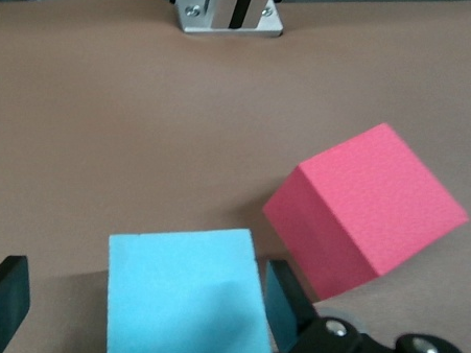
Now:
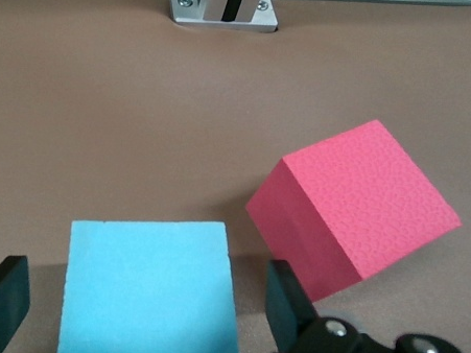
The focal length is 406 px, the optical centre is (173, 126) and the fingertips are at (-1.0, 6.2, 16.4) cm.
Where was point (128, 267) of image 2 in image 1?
[164, 275]
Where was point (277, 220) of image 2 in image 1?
[294, 222]
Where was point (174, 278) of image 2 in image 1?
[206, 283]
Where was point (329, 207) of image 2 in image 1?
[345, 209]
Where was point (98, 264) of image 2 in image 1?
[136, 274]
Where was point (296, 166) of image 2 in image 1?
[311, 172]
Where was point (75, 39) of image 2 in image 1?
[89, 53]
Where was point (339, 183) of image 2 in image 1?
[353, 186]
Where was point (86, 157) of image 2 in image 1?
[108, 167]
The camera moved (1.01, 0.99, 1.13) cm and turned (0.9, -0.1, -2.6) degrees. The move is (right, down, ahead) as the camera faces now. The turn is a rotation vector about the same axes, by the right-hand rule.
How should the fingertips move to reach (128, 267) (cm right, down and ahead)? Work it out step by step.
In image 1: (164, 275)
Lens distortion: small
Without the rotation = (164, 275) rotated by (-0.9, 0.1, 2.6) degrees = (158, 282)
Parallax in x = 158 - 128 = 30 px
Pixels from centre = 158 - 173 = -15 px
Depth = (focal length · move right - pixels from centre · move ahead) / parallax = (406 · 1.01 - (-15) · 1.13) / 30 = (410.06 - (-16.95)) / 30 = 427.01 / 30 = 14.2 cm
Right of the camera = (x - centre x) · depth / focal length = (128 - 173) · 14.2 / 406 = -1.6 cm
Down from the camera = (y - centre y) · depth / focal length = (267 - 126) · 14.2 / 406 = 4.9 cm
Offset = (right, down, depth) - fingertips = (-1.6, 4.9, 14.2) - (-1.0, 6.2, 16.4) = (-0.6, -1.3, -2.2) cm
Between the fingers? maybe
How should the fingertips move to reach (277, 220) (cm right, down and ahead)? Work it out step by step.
In image 1: (294, 222)
Lens distortion: small
Without the rotation = (294, 222) rotated by (-0.9, 0.1, 2.6) degrees = (291, 234)
Parallax in x = 291 - 277 = 14 px
Pixels from centre = 291 - 173 = 118 px
Depth = (focal length · move right - pixels from centre · move ahead) / parallax = (406 · 1.01 - 118 · 1.13) / 14 = (410.06 - 133.34) / 14 = 276.72 / 14 = 19.8 cm
Right of the camera = (x - centre x) · depth / focal length = (277 - 173) · 19.8 / 406 = 5.1 cm
Down from the camera = (y - centre y) · depth / focal length = (220 - 126) · 19.8 / 406 = 4.6 cm
Offset = (right, down, depth) - fingertips = (5.1, 4.6, 19.8) - (-1.0, 6.2, 16.4) = (6.1, -1.6, 3.4) cm
Between the fingers? no
